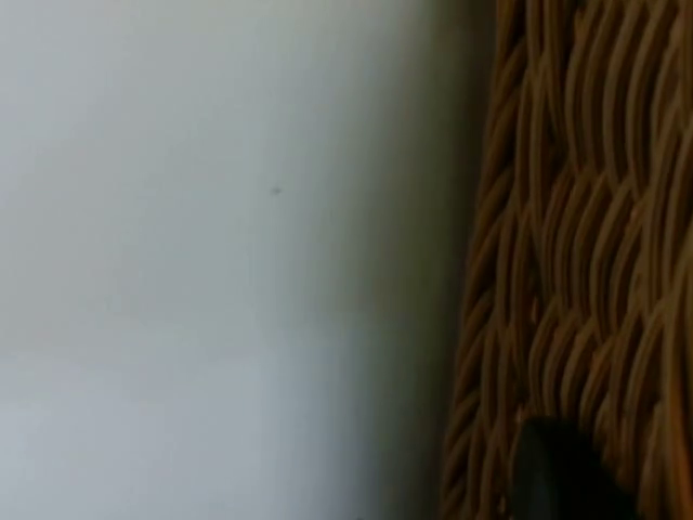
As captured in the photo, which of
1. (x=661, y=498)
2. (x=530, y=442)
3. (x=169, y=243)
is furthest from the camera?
(x=169, y=243)

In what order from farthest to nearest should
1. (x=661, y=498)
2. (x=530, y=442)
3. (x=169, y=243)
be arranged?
(x=169, y=243) > (x=530, y=442) > (x=661, y=498)

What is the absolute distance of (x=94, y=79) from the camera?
12.1 cm

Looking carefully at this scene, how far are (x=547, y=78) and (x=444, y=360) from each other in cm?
7.1

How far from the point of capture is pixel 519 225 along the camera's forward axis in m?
0.12

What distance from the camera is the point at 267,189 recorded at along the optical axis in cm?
14.5

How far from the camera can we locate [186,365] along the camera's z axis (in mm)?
144

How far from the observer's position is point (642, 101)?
94 millimetres

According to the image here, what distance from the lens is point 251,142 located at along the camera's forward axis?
0.464 feet

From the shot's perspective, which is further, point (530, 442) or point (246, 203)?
point (246, 203)

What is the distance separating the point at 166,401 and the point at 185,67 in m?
0.07

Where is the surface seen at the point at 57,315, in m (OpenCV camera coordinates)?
(-0.055, 0.008, 0.127)

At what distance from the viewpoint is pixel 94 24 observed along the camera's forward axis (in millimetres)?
119

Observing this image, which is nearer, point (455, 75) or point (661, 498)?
point (661, 498)

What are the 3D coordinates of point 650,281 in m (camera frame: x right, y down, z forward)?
(0.040, 0.001, 0.089)

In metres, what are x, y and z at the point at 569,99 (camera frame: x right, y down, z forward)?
(0.035, -0.028, 0.108)

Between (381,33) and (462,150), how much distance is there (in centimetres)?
3.1

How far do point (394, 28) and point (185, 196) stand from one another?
58 millimetres

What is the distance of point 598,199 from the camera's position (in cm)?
10.3

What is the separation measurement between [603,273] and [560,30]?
0.138 feet

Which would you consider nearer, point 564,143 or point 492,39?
point 564,143

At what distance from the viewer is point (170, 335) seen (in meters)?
0.14

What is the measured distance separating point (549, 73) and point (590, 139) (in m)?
0.02
